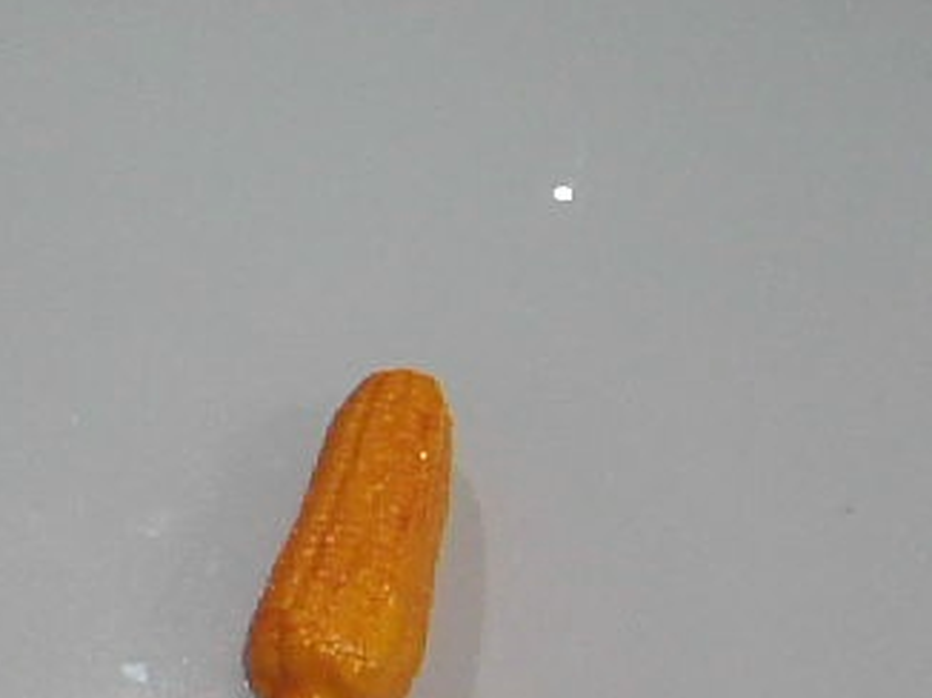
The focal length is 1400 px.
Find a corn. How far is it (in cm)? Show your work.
Location: (347, 599)
Opposite edges: (292, 527), (433, 583)
Apparent size = √((433 − 292)² + (583 − 527)²) = 152 px
Real size ≈ 4.2 cm
Distance from the camera = focal length × real size / apparent size = 1400 × 4.2 / 152 = 38.7 cm
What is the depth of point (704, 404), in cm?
47.1
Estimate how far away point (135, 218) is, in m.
0.548
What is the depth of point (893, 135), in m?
0.565
